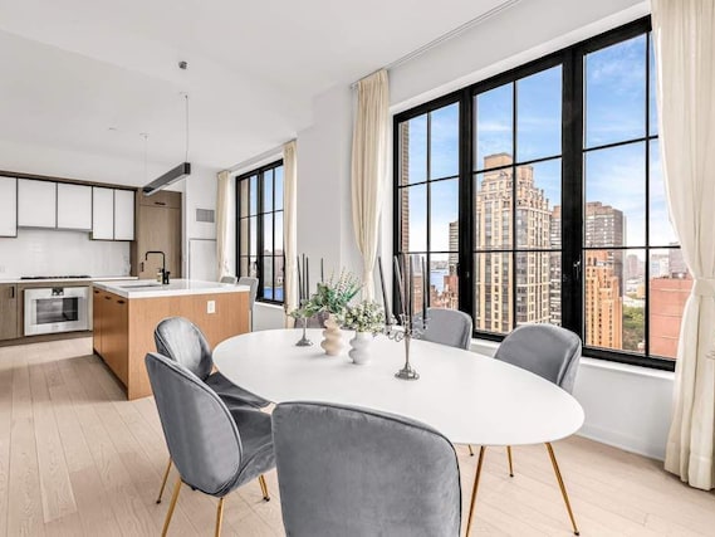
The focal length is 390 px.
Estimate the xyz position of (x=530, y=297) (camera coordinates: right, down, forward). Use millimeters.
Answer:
(1297, 217, 3022)

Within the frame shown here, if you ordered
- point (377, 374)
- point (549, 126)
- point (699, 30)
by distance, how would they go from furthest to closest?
point (549, 126)
point (699, 30)
point (377, 374)

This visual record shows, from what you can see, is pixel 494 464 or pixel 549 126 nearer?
pixel 494 464

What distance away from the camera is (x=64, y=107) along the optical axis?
13.4 feet

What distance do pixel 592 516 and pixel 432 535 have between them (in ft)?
4.73

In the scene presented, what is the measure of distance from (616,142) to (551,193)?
48 cm

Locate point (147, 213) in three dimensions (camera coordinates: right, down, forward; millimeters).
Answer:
(-3541, -931, 6476)

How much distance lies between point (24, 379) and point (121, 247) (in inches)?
131

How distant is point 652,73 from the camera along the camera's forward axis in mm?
2459

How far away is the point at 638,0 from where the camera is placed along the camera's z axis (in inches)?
91.5

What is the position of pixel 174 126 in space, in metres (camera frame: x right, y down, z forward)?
(-2.27, -1.75, 4.75)

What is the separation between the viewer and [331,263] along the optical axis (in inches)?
164

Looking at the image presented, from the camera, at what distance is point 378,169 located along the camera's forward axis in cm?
371

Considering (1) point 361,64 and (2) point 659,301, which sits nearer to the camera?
(2) point 659,301

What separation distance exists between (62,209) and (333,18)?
5.16m

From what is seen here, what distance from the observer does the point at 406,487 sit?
82cm

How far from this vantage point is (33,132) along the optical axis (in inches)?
187

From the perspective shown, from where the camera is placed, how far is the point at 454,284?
3.46m

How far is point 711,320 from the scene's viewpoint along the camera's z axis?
2.09 metres

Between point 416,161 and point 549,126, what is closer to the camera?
point 549,126

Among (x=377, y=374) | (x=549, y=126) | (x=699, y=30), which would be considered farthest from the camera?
(x=549, y=126)

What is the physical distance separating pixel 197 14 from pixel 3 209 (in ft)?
14.9

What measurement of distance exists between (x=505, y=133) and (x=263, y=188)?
13.5ft
